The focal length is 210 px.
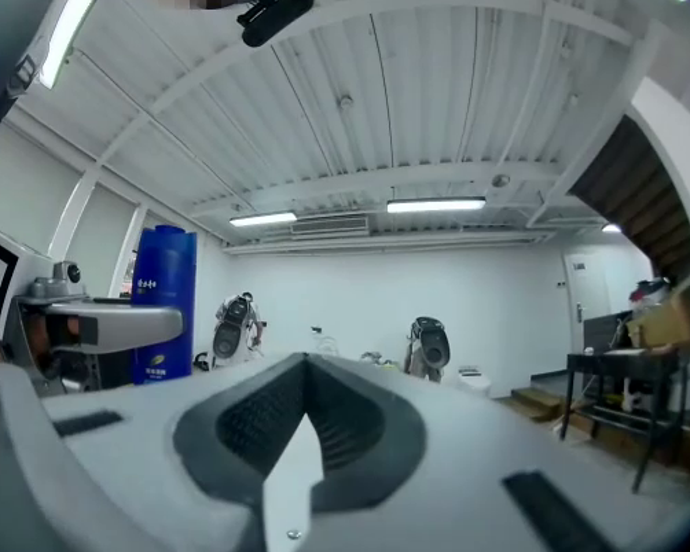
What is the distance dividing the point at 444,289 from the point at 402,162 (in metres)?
2.07

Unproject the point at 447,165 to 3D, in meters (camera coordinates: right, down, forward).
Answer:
(1.146, -1.157, 1.999)

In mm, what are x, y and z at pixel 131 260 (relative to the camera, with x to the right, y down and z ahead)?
(-3102, -149, 2090)

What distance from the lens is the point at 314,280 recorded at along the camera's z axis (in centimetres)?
368.1

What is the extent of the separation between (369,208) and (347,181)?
0.64 meters

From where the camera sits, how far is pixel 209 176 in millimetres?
2147

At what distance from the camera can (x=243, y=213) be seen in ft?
9.81

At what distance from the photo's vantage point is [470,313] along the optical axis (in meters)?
3.06

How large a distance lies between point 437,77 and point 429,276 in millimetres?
2702

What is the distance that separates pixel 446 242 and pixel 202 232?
13.788 ft

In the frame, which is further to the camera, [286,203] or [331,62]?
[286,203]

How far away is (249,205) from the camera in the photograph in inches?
98.90

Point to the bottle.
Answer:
[161, 298]

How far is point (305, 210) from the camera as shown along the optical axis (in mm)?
3038

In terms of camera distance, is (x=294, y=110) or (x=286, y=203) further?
(x=286, y=203)

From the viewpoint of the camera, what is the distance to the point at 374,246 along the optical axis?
11.455ft

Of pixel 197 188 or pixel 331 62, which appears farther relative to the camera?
pixel 197 188

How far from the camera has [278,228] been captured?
3.53 m
